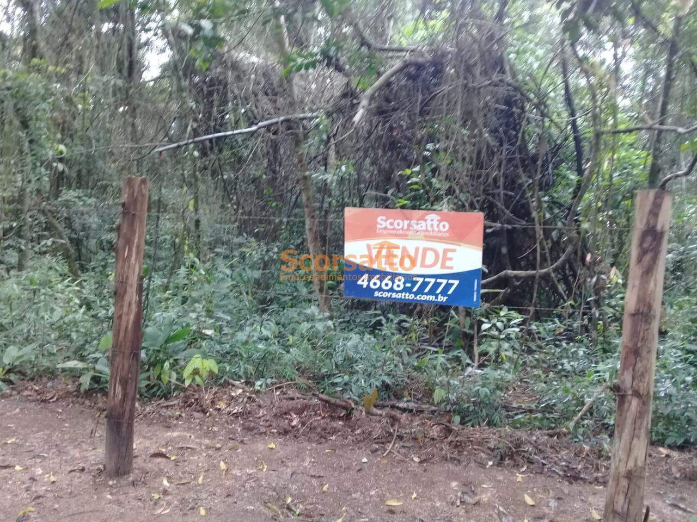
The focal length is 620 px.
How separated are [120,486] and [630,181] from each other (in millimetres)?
5423

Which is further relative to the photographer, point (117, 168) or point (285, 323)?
point (117, 168)

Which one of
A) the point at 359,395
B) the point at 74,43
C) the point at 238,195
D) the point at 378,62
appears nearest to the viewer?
the point at 359,395

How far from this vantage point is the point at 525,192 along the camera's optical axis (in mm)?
6289

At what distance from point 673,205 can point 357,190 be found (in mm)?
3225

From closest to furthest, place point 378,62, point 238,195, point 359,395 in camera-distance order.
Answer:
1. point 359,395
2. point 378,62
3. point 238,195

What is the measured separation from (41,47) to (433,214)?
22.7ft

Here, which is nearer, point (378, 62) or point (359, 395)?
point (359, 395)

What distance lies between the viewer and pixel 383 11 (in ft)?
21.2

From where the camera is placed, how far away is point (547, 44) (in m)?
6.52

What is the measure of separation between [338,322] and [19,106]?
5.07m

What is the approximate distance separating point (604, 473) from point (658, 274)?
75.9 inches

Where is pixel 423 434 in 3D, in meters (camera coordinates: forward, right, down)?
(4.76, 0.58, 1.34)

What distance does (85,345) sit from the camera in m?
5.83

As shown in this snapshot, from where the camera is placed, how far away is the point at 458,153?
5977 mm

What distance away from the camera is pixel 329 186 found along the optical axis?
6.39 metres

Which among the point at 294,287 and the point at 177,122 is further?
the point at 177,122

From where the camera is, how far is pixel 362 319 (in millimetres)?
6051

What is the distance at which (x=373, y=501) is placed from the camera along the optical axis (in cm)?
389

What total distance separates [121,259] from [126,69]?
5.83 meters

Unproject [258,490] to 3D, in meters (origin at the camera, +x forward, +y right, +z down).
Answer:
(3.97, -0.58, 1.48)

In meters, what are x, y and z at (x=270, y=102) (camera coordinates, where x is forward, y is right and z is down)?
(7.53, -0.95, -1.94)

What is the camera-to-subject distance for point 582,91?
641 cm
